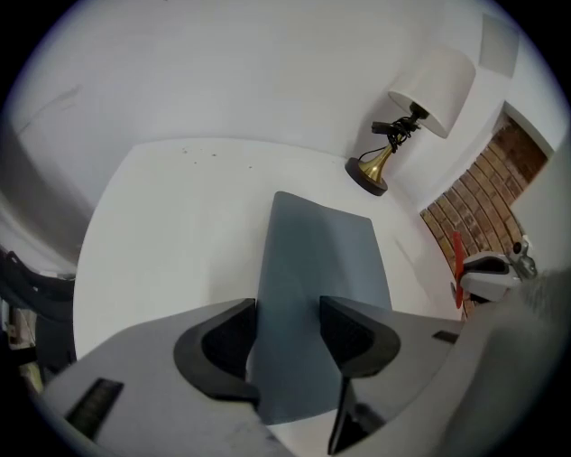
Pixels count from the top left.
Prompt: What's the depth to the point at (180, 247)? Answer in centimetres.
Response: 10.9 centimetres

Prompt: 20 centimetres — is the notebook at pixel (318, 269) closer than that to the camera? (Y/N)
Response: Y

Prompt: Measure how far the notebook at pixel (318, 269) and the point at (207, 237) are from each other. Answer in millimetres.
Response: 112 millimetres

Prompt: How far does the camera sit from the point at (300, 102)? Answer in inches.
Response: 8.7 inches

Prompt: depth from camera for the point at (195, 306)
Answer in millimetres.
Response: 88 millimetres

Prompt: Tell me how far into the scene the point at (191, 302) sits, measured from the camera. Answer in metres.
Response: 0.089 metres

